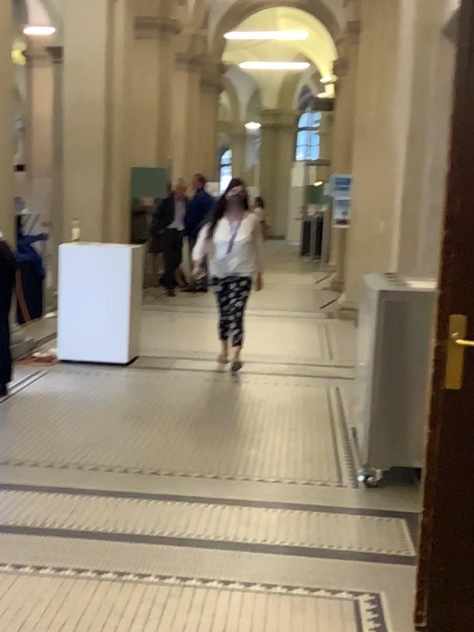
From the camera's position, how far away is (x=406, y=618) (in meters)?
3.49

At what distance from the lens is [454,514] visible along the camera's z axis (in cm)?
327

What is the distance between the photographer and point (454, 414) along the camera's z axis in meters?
3.22

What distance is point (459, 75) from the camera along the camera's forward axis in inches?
126

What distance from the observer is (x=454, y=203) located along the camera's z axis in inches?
126

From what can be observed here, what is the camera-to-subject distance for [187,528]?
14.4ft

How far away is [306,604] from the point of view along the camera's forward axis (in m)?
3.63

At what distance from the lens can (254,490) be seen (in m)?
4.83

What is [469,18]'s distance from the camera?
3133 mm
